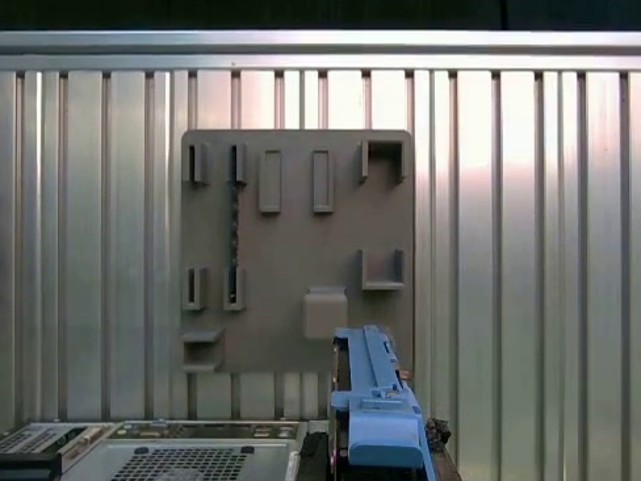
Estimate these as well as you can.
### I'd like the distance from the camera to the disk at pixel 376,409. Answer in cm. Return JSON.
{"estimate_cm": 12.8}

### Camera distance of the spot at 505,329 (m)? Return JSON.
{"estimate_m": 0.464}

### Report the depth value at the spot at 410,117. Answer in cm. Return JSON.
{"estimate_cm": 47.2}

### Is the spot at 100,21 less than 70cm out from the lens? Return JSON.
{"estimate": false}

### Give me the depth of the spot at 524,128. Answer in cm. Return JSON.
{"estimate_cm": 46.6}

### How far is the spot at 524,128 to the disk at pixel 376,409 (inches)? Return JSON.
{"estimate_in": 16.0}

